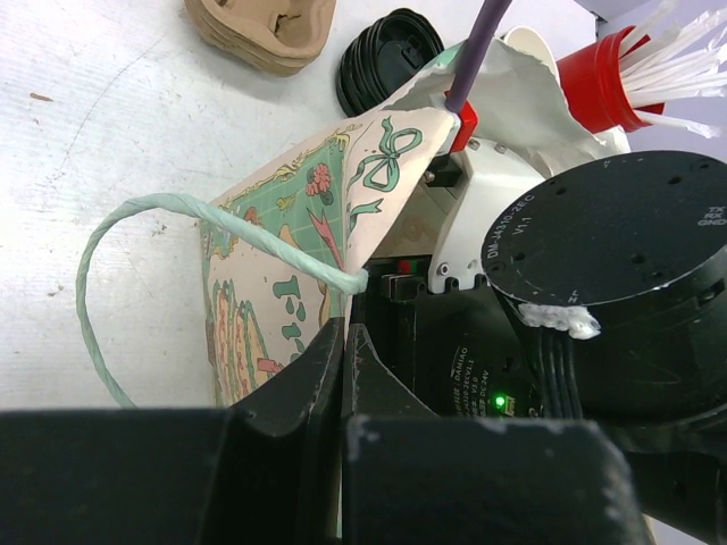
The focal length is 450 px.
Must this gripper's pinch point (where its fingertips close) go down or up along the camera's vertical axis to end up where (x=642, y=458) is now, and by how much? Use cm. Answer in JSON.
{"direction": "down", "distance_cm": 3.5}

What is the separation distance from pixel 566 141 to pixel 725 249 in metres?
0.129

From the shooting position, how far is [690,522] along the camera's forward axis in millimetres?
123

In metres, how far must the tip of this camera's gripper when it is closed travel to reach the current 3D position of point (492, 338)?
0.060

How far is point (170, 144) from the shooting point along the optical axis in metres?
0.342

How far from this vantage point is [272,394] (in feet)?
0.275

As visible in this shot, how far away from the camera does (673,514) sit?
127 millimetres

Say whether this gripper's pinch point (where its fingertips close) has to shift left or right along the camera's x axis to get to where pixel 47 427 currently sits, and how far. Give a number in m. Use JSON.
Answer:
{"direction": "left", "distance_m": 0.019}

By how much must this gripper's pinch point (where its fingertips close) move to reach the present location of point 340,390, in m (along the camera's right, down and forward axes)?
(0.001, 0.006, -0.056)

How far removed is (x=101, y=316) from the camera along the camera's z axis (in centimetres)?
30.9

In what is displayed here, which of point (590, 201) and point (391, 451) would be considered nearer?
point (391, 451)

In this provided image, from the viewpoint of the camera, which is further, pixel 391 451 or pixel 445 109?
pixel 445 109

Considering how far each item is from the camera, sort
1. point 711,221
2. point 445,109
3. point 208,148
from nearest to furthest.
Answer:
point 711,221, point 445,109, point 208,148

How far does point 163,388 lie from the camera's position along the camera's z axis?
0.329m

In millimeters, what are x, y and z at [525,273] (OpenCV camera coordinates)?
(42, -1, 115)

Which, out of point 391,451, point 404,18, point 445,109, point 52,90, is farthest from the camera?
point 404,18

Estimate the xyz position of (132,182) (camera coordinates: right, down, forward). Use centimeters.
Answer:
(-16.8, -7.0, 32.5)

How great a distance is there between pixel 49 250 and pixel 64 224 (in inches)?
0.78

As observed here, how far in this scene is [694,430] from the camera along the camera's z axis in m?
0.112

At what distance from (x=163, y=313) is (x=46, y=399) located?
9.0 cm

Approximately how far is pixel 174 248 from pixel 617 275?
1.030 ft

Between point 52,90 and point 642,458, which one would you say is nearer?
point 642,458

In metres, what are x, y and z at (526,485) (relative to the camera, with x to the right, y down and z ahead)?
(0.011, 0.014, 0.030)

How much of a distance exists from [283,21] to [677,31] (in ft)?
1.367

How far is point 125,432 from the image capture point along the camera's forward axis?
0.033m

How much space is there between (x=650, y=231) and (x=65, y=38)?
1.228 ft

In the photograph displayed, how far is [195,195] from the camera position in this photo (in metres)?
0.350
